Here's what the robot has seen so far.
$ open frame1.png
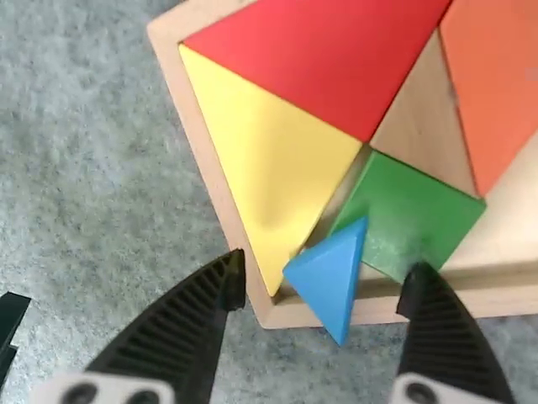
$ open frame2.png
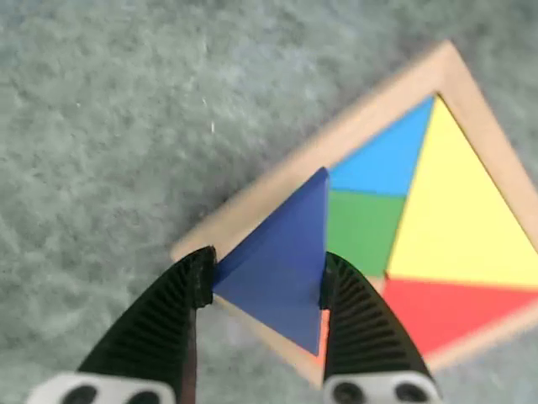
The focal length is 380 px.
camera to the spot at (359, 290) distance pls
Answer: 4.3 in
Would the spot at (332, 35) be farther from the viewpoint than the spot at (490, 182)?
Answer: No
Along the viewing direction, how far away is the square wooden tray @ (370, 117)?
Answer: 5.0 in
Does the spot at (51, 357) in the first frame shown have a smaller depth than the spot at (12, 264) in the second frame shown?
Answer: No
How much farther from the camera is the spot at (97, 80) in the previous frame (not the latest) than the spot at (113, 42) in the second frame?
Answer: 1.6 in
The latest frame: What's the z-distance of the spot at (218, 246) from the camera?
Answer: 5.7 in
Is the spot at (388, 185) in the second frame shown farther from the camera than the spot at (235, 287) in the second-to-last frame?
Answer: Yes
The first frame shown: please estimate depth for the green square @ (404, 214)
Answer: 4.8 in
